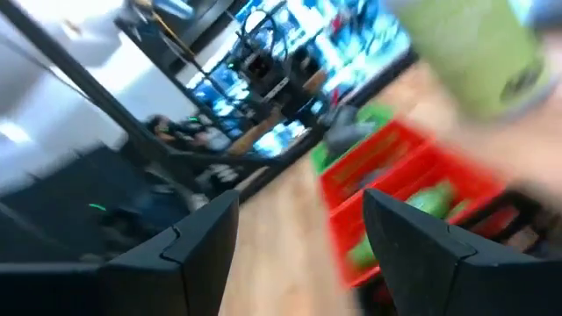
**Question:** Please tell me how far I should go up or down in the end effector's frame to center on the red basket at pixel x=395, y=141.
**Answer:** 7.3cm down

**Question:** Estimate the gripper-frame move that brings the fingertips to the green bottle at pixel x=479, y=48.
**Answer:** 20.6cm to the right, then 5.8cm up, then 23.5cm forward

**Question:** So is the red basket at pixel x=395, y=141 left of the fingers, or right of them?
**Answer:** right

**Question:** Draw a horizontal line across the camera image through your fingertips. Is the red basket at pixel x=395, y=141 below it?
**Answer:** no

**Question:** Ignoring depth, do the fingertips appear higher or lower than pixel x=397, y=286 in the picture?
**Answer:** higher

